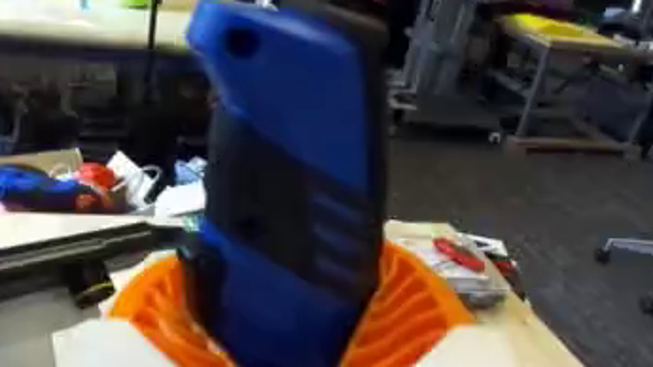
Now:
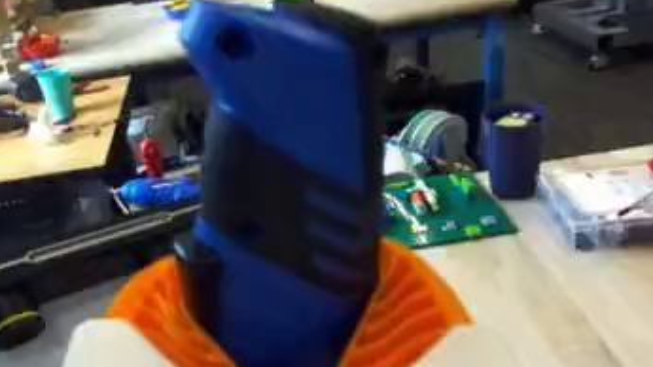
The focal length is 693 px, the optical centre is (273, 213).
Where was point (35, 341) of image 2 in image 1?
out of view
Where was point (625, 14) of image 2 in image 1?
[417, 94]
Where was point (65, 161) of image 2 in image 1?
out of view
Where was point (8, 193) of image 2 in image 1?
out of view
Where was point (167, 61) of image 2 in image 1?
out of view
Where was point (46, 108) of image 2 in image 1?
out of view
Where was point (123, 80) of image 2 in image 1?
out of view
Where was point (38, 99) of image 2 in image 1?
out of view
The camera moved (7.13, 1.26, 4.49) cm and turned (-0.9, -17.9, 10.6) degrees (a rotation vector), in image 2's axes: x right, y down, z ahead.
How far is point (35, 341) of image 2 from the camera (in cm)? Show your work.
Same point in image 1: out of view, so can't triangulate
Depth by eye ≈ 25.6 cm
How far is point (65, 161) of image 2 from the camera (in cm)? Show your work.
Same point in image 1: out of view, so can't triangulate
Depth by eye ≈ 141.2 cm
